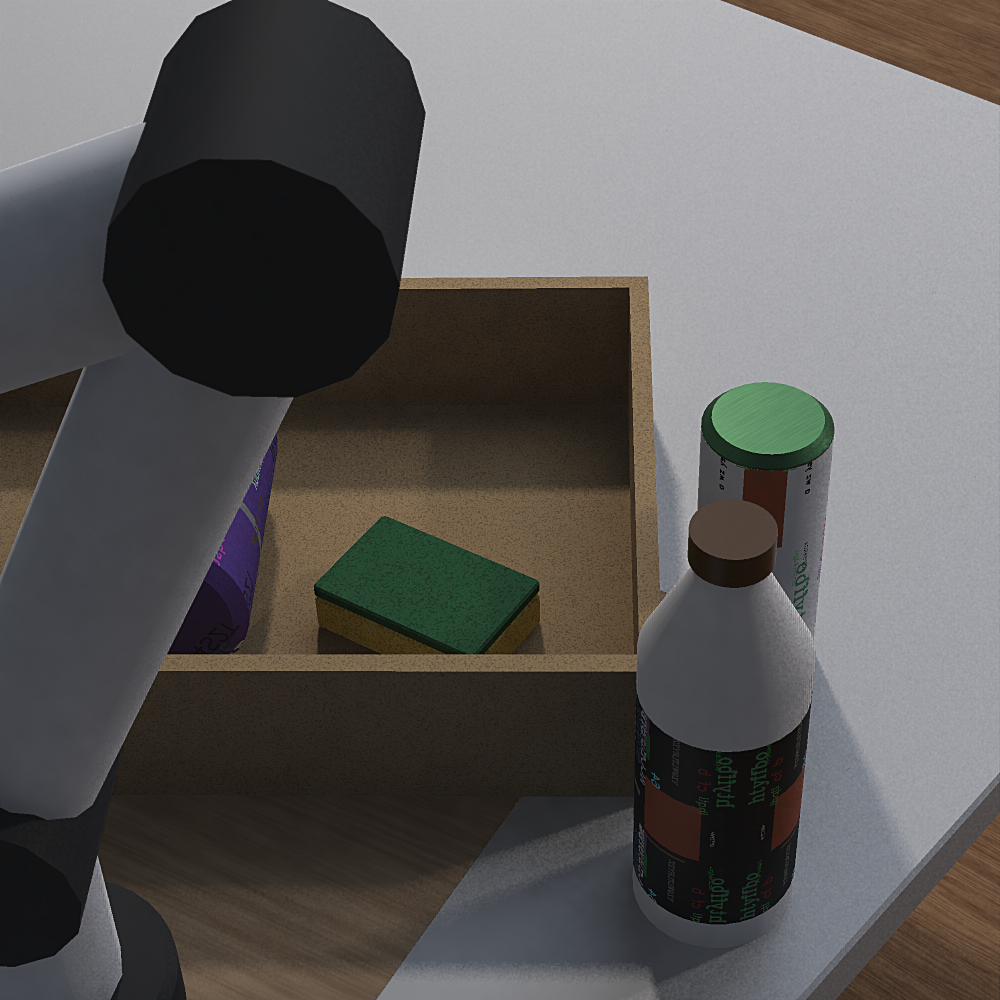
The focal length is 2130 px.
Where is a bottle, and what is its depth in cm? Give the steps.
Location: (721, 737)
Endpoints: (635, 720), (808, 726)
Size in the image = √((808 − 635)² + (726 − 720)²) = 173 px
True size ≈ 6.2 cm
Distance from the camera = focal length × true size ÷ size in the image = 2130 × 6.2 ÷ 173 = 76.3 cm
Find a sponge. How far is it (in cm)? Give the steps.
Location: (425, 596)
Endpoints: (334, 564), (521, 642)
Size in the image = √((521 − 334)² + (642 − 564)²) = 203 px
True size ≈ 9.0 cm
Distance from the camera = focal length × true size ÷ size in the image = 2130 × 9.0 ÷ 203 = 94.4 cm
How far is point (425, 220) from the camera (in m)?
1.192
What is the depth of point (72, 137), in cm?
126.8
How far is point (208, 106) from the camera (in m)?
0.510
